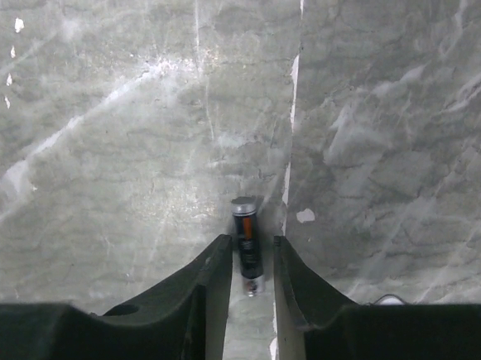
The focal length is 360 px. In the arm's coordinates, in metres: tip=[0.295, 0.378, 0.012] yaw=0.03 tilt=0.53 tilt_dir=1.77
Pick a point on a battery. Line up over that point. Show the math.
Battery: at (243, 208)
Going straight down, the gripper lands at: (250, 242)
Error right in the image ≈ -0.003 m
Error up in the image ≈ 0.014 m
Image right, in the arm's axes = (cos(yaw), sin(yaw)) = (cos(0.03), sin(0.03)) = (1.000, 0.030)
Image up, in the arm's axes = (-sin(yaw), cos(yaw)) = (-0.030, 1.000)
Move = error right · image right + error up · image up = -0.003 · (1.000, 0.030) + 0.014 · (-0.030, 1.000) = (-0.003, 0.014) m
New position = tip + move = (0.295, 0.378) + (-0.003, 0.014) = (0.292, 0.392) m
Length of the move = √((-0.003)² + 0.014²) = 0.014 m
Lined up already (within 0.02 m)? 0.014 < 0.02, so yes
